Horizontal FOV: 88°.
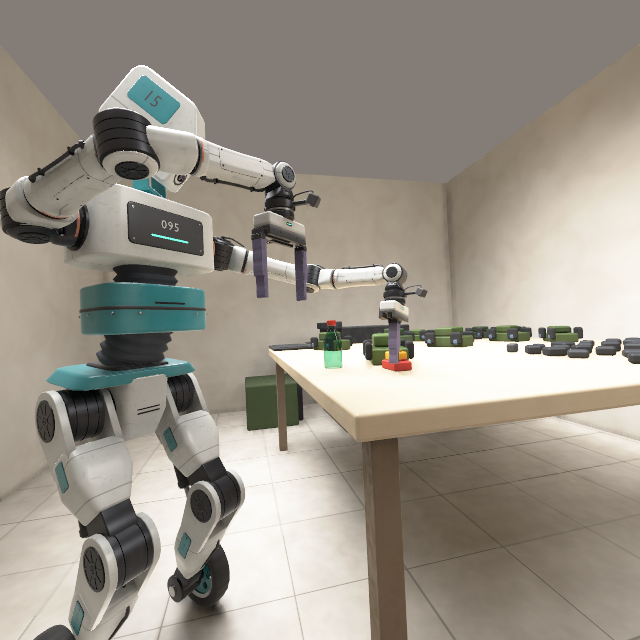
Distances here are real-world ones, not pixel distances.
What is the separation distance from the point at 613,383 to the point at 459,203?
368.3 centimetres

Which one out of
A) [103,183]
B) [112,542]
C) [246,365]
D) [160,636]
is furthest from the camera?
[246,365]

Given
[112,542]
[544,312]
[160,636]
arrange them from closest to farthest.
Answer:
[112,542] → [160,636] → [544,312]

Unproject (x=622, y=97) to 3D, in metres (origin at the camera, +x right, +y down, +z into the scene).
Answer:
(2.053, -1.510, 2.225)

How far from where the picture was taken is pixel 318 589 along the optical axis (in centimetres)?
108.6

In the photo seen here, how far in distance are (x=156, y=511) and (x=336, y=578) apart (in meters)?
0.982

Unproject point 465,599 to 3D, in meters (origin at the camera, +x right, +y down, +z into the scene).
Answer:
(0.454, 0.871, 1.022)

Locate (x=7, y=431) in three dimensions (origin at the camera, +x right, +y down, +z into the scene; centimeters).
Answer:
(-176.1, 62.8, 184.8)

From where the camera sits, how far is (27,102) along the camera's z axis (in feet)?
7.050

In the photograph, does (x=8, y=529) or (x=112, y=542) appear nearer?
(x=112, y=542)

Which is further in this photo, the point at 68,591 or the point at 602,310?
the point at 602,310

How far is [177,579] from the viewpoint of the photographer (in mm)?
974

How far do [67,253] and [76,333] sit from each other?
2.381 metres

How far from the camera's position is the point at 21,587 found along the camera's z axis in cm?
115.4

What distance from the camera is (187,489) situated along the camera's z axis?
3.248 ft

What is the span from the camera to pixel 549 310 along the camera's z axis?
2816 mm

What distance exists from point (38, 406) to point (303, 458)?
65.21 inches

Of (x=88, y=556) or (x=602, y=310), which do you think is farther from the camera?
(x=602, y=310)

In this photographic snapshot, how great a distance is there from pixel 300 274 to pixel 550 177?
9.857 feet

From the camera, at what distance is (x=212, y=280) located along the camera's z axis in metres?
3.464

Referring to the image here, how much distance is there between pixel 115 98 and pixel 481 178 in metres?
3.654

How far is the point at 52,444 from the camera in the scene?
2.457 feet

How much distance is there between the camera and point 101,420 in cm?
80.8
